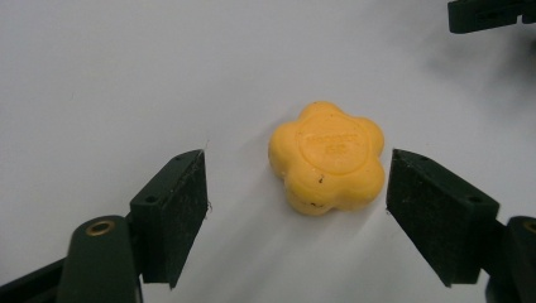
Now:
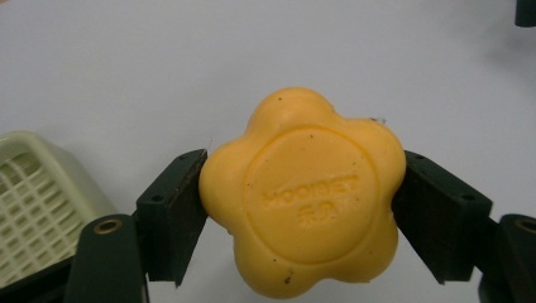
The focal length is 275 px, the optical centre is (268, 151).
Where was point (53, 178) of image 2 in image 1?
out of view
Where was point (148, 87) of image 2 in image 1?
[56, 107]
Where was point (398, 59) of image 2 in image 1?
[342, 74]
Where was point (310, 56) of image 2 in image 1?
[247, 71]
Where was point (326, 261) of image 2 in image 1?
moved
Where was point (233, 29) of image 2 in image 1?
[164, 44]
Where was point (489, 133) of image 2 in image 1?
[438, 149]
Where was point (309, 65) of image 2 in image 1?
[245, 80]
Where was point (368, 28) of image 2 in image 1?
[310, 42]
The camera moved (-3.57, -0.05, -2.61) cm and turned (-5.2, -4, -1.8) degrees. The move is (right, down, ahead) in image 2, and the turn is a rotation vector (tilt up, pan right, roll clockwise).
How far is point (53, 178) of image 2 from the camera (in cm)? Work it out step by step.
In image 1: out of view, so can't triangulate
Estimated depth ≈ 16.4 cm
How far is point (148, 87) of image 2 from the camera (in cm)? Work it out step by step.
In image 1: (56, 107)
Lens distortion: small
Corrected for the turn = (56, 107) rotated by (5.2, 4, 1.8) degrees = (83, 78)
Disparity in x = 83 - 148 = -65 px
Pixels from centre = 83 - 268 = -185 px
Depth = (focal length × move right - pixels from centre × move ahead) / disparity = (275 × (-3.57) - (-185) × (-2.61)) / (-65) = (-981.75 - 482.85) / (-65) = -1464.6 / (-65) = 22.5 cm
